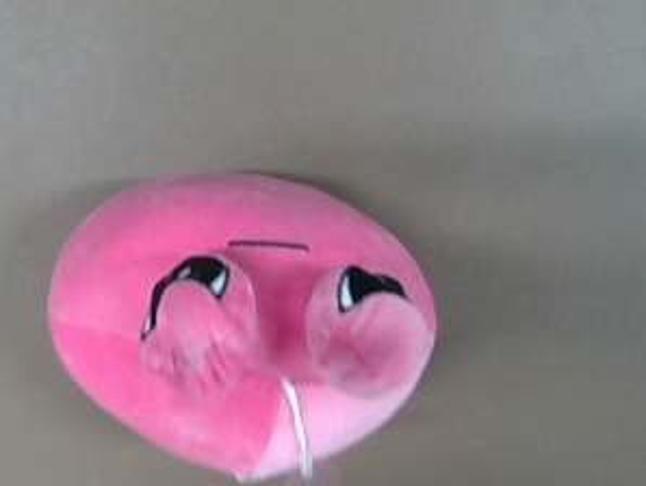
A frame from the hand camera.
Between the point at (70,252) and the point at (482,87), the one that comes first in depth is the point at (70,252).
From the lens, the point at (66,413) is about 49.1 centimetres away.
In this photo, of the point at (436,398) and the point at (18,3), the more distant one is the point at (436,398).
